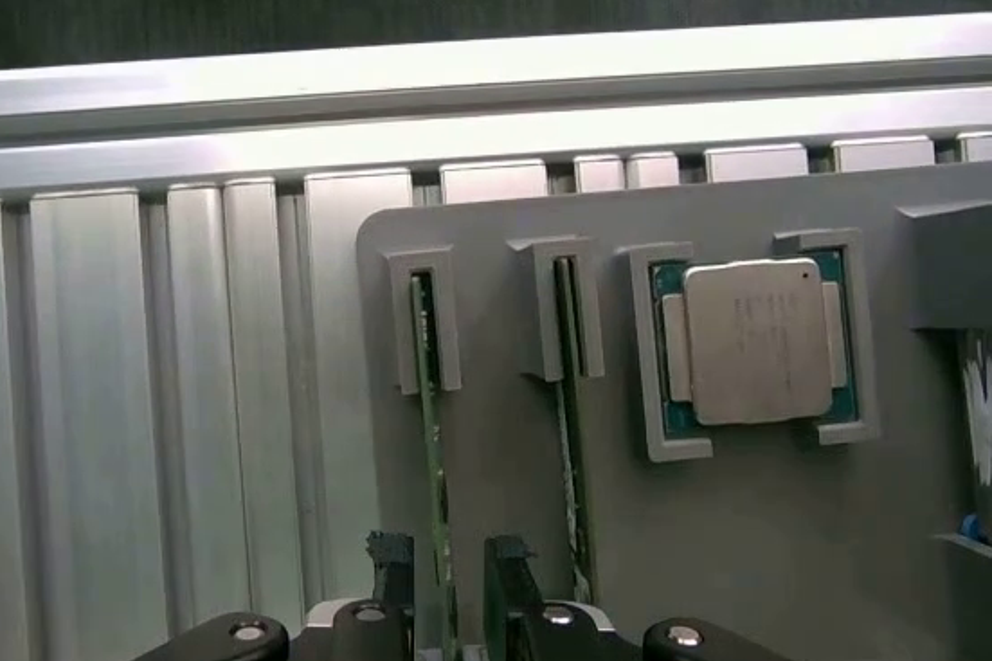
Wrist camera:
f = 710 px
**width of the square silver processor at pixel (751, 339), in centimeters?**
Around 3.8 centimeters.

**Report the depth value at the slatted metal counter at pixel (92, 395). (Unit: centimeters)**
Around 20.2 centimeters.

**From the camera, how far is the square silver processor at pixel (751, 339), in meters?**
Around 0.188 meters.

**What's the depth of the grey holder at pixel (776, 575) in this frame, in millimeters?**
Around 200 millimeters.

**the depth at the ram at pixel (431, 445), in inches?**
Around 6.9 inches.

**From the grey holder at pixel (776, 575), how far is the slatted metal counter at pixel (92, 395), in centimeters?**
Around 20.2 centimeters.

